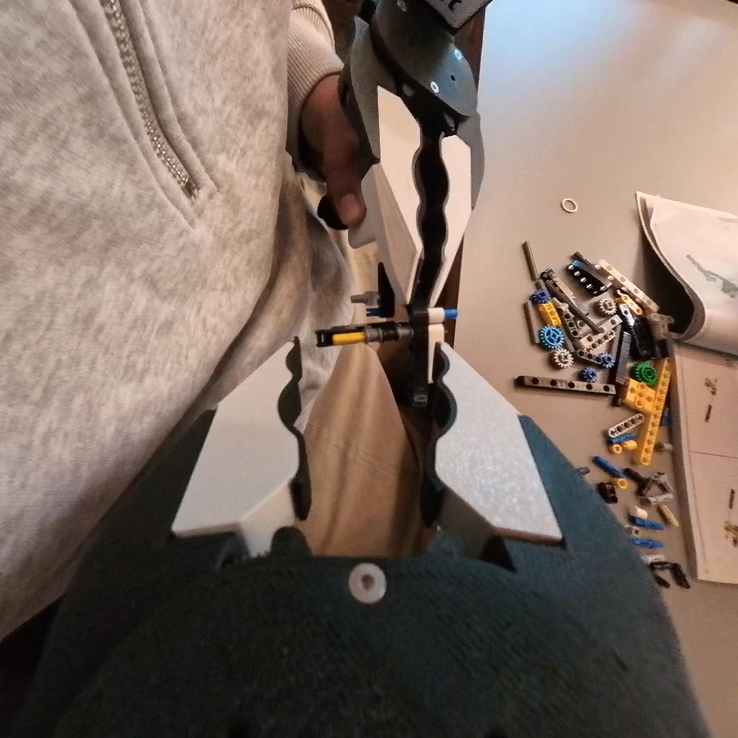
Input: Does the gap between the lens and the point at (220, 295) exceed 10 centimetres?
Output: Yes.
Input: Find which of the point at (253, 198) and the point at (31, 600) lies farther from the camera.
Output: My answer is the point at (253, 198).
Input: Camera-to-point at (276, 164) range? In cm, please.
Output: Around 15.8 centimetres.
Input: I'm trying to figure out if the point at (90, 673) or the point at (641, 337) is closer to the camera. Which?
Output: The point at (90, 673), it seems.
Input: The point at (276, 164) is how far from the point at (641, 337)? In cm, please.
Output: Around 32.4 centimetres, point to point.
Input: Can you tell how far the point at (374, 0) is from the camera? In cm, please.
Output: Estimated at 15.1 centimetres.
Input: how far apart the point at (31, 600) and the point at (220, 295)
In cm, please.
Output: That's roughly 11.6 centimetres.
